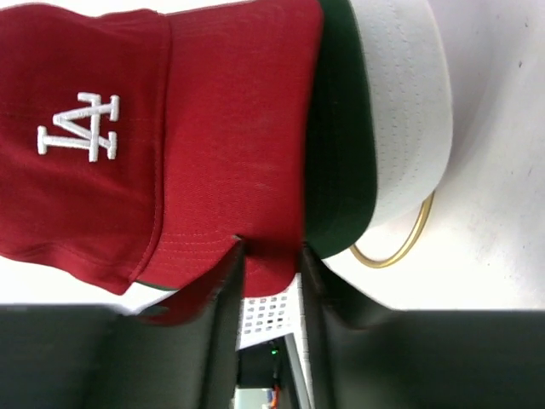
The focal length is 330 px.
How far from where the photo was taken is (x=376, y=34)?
0.453ft

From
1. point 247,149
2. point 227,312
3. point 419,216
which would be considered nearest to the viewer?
point 227,312

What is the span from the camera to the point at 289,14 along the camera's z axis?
0.124 meters

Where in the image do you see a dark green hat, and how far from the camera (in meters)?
[341,153], 0.134 meters

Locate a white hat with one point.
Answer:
(399, 111)

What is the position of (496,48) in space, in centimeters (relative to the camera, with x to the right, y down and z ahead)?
(12.2, -8.7, 18.0)

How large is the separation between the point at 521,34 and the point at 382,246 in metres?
0.160

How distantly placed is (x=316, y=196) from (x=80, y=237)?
0.116 meters

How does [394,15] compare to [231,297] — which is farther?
[394,15]

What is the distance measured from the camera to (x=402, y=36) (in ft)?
0.459

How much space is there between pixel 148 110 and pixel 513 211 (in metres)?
0.177

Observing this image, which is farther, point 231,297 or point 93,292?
point 93,292

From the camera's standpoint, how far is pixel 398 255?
0.782 feet

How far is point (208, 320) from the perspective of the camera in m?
0.067

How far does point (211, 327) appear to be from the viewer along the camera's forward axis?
66 millimetres

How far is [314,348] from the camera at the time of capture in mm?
82

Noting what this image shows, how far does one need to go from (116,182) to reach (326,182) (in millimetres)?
98

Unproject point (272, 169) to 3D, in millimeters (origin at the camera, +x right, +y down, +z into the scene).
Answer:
(-1, -14, 128)

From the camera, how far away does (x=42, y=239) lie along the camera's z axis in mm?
161

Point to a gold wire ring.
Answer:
(399,247)
